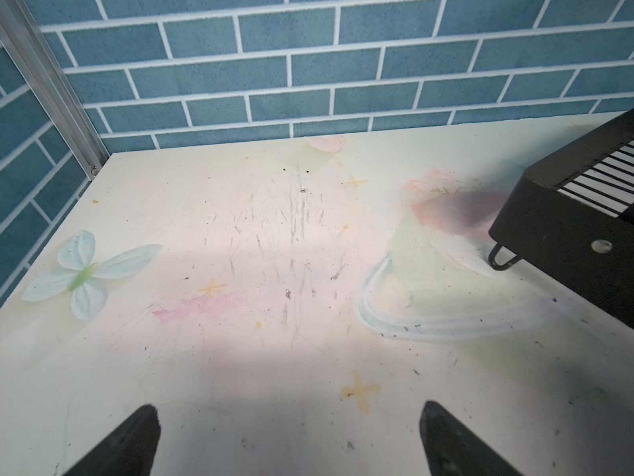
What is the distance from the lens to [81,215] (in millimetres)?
284

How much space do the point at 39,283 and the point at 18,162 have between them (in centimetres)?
17.4

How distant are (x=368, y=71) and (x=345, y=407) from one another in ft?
1.302

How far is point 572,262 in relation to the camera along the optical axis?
19.2 centimetres

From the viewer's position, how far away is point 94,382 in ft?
0.531

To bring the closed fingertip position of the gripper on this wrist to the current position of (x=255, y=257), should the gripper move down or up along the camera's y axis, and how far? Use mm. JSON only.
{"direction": "up", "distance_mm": 40}

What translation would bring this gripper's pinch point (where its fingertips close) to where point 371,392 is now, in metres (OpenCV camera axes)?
(0.046, 0.034, 0.079)

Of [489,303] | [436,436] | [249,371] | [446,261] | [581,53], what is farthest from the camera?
[581,53]

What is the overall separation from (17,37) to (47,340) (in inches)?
13.43

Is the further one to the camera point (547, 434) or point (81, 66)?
point (81, 66)

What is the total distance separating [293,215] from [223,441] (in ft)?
0.646

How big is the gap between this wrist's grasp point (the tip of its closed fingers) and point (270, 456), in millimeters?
79

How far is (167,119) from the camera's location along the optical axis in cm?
39.5

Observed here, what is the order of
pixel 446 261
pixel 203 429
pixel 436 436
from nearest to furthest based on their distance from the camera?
1. pixel 436 436
2. pixel 203 429
3. pixel 446 261

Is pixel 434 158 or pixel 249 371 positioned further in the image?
pixel 434 158

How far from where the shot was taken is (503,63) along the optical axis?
1.369 feet

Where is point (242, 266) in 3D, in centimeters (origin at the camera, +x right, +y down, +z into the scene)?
(-7.0, 2.5, 23.6)

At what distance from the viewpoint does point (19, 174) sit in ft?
0.942

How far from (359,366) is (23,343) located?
26.0 centimetres

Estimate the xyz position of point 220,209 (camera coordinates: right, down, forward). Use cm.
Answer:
(-11.1, -2.9, 29.2)

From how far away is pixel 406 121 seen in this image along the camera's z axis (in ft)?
1.485

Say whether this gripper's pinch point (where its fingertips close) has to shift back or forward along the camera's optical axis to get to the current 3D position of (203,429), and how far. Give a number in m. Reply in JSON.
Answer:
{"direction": "forward", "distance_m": 0.058}

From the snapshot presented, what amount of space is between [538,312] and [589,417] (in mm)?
65

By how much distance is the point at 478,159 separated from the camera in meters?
0.360

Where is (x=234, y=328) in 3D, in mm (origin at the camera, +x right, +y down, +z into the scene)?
(-64, 65, 193)

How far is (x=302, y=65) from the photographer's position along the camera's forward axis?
0.382 m
